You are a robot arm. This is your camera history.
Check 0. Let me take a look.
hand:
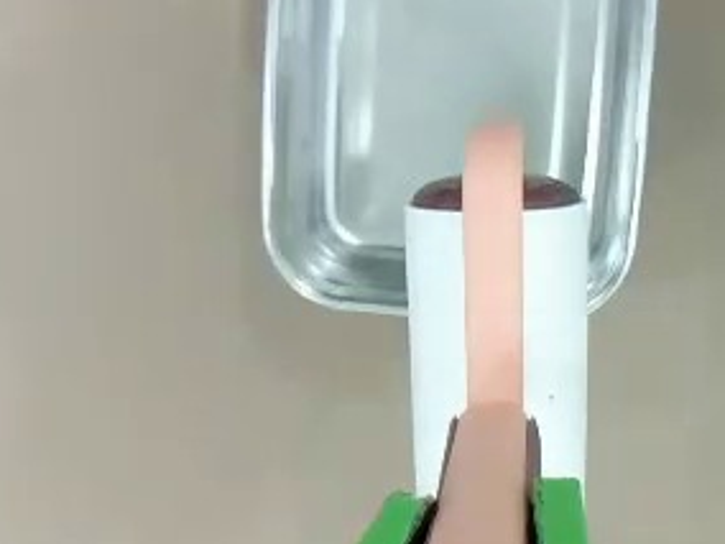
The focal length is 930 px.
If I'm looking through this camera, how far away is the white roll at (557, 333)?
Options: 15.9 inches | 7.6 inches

7.6 inches

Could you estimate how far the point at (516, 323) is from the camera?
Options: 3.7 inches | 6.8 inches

6.8 inches

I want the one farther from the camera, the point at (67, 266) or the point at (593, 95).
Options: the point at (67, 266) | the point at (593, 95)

the point at (67, 266)

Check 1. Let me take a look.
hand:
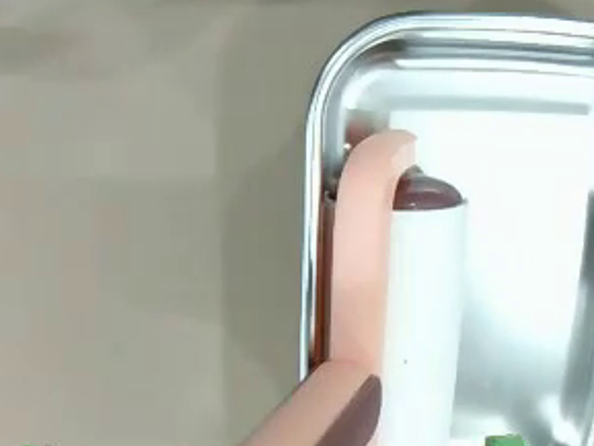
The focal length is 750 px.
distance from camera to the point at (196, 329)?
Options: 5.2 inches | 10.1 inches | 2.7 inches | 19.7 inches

10.1 inches

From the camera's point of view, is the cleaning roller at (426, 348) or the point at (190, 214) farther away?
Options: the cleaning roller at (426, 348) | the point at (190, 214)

the point at (190, 214)

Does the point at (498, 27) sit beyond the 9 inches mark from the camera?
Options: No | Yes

No

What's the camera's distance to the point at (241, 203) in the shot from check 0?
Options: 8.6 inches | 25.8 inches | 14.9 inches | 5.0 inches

14.9 inches

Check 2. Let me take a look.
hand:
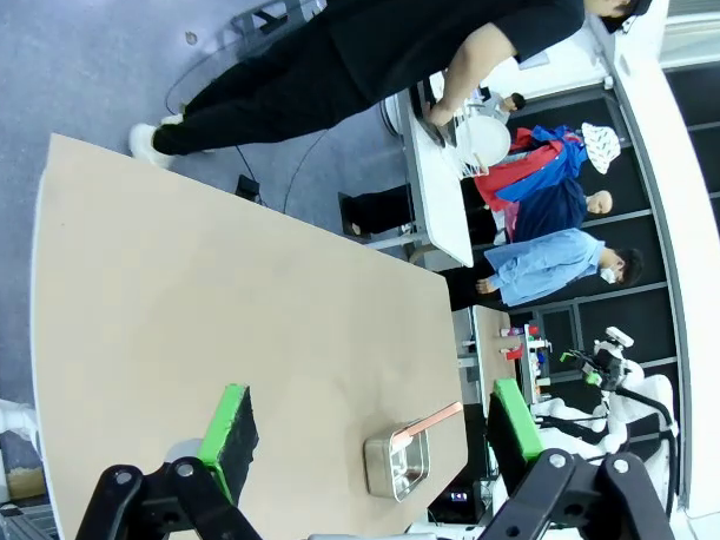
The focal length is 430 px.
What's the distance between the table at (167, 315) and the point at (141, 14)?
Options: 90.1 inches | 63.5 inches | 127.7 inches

63.5 inches

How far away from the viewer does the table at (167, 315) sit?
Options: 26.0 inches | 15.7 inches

15.7 inches

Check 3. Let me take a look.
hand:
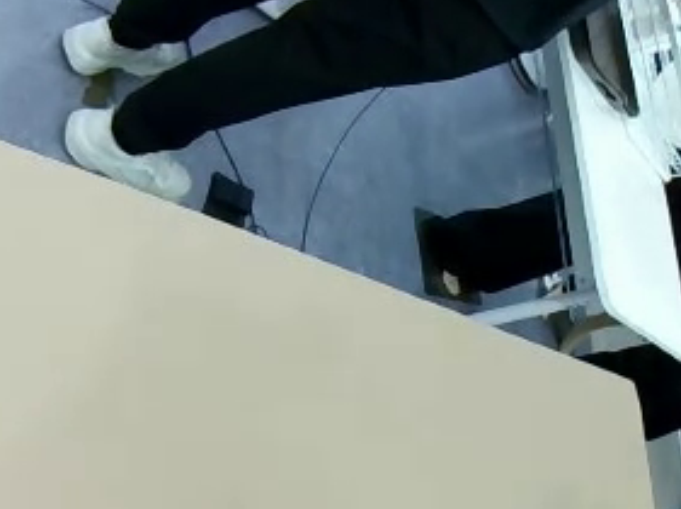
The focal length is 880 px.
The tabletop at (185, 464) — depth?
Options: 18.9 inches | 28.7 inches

18.9 inches

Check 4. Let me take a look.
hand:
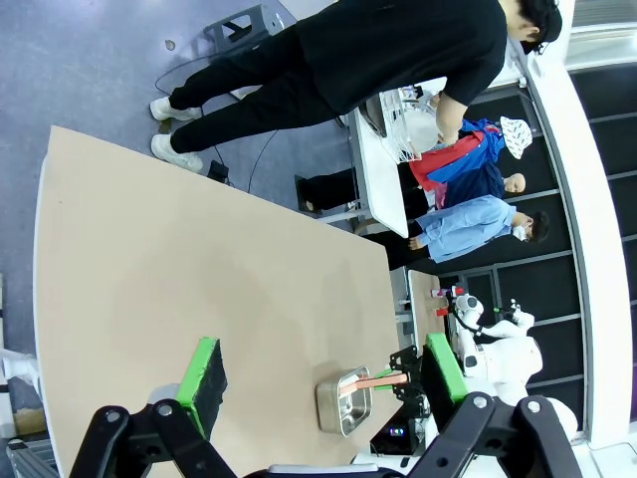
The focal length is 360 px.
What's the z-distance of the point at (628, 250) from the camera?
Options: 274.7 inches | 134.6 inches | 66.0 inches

134.6 inches

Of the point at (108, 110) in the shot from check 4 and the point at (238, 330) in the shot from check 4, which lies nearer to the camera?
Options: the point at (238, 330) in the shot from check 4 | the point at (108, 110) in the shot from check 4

the point at (238, 330) in the shot from check 4

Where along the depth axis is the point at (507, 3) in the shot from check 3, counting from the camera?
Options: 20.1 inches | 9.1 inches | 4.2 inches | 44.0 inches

44.0 inches

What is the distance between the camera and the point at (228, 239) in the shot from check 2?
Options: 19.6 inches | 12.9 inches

19.6 inches

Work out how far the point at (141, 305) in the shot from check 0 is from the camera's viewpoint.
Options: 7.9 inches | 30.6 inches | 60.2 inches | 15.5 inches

15.5 inches

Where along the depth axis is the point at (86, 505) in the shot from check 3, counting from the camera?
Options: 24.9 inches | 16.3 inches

16.3 inches

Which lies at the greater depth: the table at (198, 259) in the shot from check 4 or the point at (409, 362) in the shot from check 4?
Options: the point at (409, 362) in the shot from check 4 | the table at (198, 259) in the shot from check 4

the point at (409, 362) in the shot from check 4

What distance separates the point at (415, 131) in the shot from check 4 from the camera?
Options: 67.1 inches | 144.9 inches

67.1 inches

